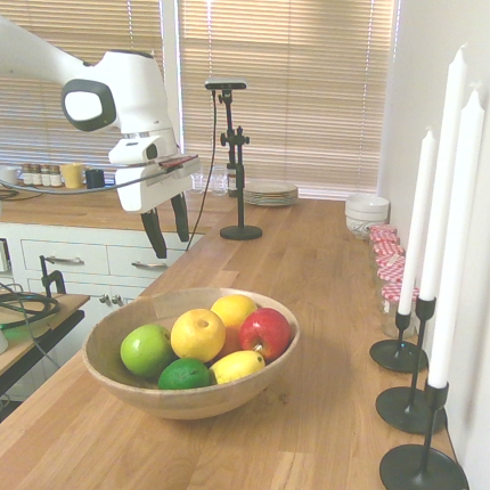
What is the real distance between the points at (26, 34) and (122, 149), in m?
0.306
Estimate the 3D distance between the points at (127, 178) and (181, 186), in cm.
14.8
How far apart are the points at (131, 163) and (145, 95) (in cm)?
11.4
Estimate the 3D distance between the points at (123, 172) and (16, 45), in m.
0.322
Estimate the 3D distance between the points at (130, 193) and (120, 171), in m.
0.038
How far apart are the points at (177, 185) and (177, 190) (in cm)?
1.1
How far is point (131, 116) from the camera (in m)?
0.732
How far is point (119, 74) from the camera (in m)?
0.709
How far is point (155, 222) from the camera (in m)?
0.775
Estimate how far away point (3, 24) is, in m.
0.760
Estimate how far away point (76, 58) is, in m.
0.840
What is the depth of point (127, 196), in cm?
71.9
